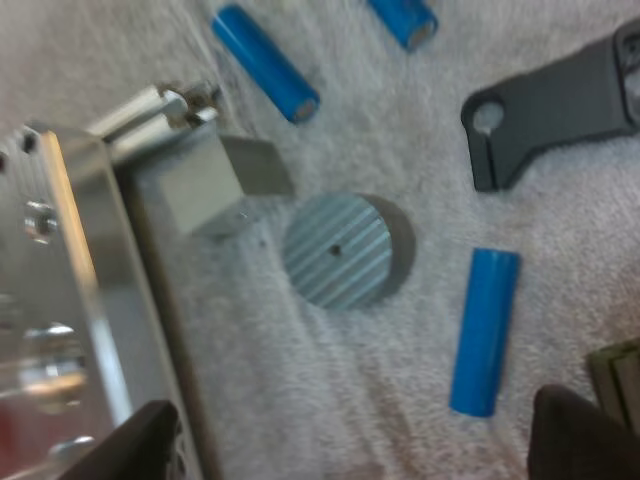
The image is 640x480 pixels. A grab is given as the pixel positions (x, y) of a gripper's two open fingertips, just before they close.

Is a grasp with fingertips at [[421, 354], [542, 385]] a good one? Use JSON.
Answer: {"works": true}

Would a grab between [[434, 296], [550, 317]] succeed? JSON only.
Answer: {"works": true}

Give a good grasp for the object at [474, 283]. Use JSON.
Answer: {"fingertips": [[437, 319], [538, 341]]}

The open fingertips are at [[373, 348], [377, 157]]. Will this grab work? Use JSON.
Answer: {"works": true}

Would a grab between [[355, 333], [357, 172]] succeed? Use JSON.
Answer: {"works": true}

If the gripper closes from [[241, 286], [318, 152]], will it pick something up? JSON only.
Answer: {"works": false, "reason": "slips"}

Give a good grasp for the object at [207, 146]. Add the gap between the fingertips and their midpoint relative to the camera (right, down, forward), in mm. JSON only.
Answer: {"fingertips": [[205, 135], [273, 255]], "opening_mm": 70, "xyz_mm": [-44, -27, 288]}

